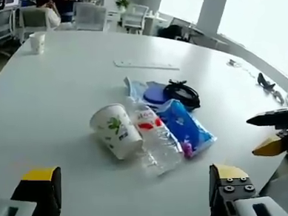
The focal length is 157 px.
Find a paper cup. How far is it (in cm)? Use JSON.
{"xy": [116, 130], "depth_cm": 24.9}
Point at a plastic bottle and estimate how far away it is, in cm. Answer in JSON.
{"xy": [158, 138], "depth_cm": 26.2}
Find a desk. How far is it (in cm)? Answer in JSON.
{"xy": [63, 67], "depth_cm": 49.5}
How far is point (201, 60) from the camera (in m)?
0.890
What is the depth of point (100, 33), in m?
0.954
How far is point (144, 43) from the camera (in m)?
0.920
